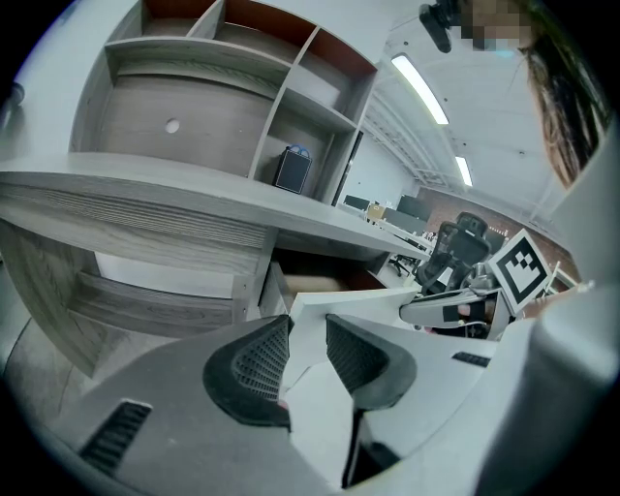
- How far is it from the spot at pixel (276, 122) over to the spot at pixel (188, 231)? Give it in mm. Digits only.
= 490
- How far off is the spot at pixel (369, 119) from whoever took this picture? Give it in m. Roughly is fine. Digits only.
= 2.54
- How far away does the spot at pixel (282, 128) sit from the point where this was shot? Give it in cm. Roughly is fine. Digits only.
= 41
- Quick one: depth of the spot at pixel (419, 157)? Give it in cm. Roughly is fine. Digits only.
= 297
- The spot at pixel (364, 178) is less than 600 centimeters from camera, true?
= yep
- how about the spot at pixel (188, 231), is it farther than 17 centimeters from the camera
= nope
